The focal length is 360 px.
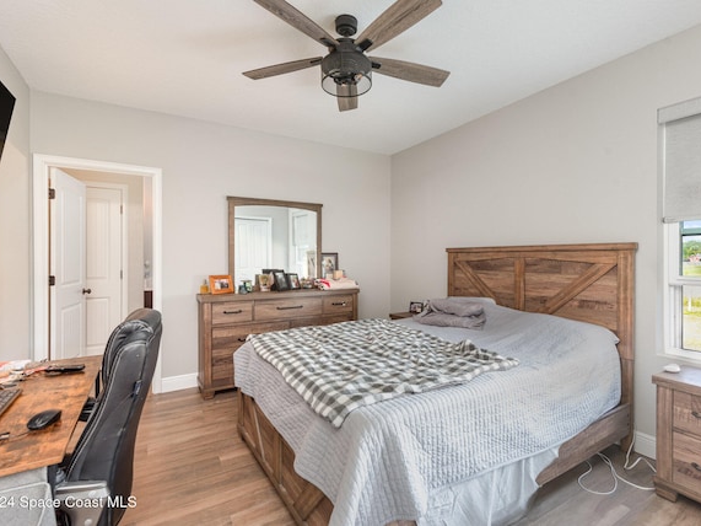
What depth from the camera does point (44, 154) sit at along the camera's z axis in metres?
3.06

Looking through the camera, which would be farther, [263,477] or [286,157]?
[286,157]

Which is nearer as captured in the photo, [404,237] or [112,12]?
[112,12]

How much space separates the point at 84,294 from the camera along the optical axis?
4140 mm

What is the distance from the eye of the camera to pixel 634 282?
232 centimetres

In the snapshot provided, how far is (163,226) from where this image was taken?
3502 mm

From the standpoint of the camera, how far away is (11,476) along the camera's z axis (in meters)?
1.01

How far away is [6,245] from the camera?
8.40 feet

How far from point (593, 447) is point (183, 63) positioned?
365 centimetres

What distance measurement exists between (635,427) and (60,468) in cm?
314

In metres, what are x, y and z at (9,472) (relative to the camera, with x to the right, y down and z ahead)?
(-0.89, 0.55, 0.97)

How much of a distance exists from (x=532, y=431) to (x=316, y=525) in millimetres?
1073

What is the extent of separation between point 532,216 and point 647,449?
181 centimetres

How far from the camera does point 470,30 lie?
2.13 meters

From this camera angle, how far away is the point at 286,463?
1.87 m

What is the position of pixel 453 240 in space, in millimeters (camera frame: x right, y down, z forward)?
(1106, -242, 3775)

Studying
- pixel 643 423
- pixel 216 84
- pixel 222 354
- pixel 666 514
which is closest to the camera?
pixel 666 514

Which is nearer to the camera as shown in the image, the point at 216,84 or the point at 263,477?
the point at 263,477

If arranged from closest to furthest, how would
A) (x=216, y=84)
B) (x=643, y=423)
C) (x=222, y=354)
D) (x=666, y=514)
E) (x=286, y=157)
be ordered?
(x=666, y=514), (x=643, y=423), (x=216, y=84), (x=222, y=354), (x=286, y=157)

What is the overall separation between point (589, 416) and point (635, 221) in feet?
4.35

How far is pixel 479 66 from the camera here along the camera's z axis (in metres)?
2.53

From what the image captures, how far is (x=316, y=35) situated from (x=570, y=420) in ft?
7.87

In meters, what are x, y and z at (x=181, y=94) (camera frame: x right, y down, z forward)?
(-1.42, -1.42, 3.04)
